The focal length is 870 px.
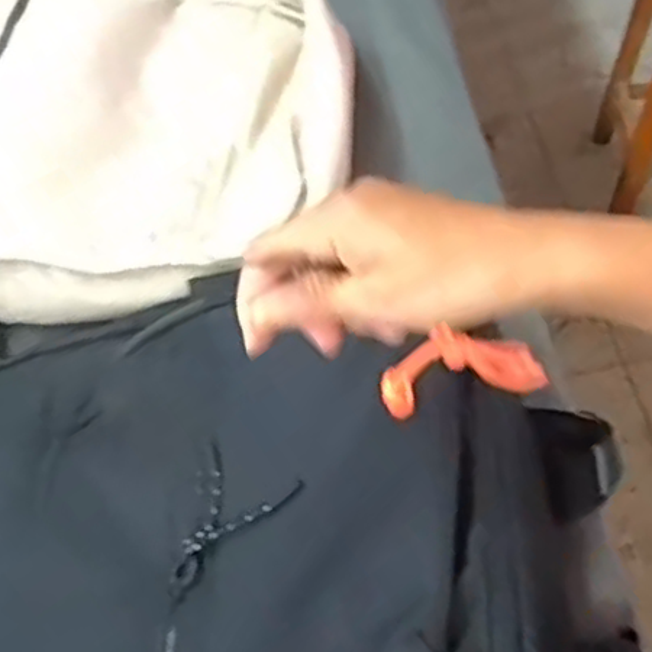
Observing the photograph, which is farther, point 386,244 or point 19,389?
point 19,389

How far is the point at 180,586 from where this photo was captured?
1.510 feet

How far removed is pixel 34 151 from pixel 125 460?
0.752 ft

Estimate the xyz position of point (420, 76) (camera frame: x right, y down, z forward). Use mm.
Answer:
(80, -209, 719)

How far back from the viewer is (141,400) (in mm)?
531

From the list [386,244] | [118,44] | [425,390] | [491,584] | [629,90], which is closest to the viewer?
[386,244]

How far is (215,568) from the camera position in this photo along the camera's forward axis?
0.454 m

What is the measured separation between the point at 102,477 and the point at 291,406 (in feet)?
0.394

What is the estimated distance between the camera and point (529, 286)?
30.6 cm

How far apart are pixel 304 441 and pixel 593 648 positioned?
0.196 metres

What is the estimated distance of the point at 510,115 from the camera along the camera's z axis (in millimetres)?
1807

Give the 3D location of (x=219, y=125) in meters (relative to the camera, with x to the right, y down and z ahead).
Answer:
(-0.074, -0.147, 0.660)

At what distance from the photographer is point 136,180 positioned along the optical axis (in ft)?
2.020

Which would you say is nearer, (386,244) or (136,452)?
(386,244)

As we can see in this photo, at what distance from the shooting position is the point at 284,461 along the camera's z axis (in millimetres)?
464

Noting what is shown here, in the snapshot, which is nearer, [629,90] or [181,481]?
[181,481]

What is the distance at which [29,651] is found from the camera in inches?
18.86

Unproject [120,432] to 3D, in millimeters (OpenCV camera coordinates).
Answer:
(-111, 59, 529)

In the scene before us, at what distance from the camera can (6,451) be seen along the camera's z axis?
54.6 centimetres

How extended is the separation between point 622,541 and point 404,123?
2.932 ft

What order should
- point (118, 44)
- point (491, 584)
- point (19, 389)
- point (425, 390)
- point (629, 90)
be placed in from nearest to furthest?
point (491, 584)
point (425, 390)
point (19, 389)
point (118, 44)
point (629, 90)

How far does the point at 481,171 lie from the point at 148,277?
264mm

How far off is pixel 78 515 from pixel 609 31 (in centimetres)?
200.2
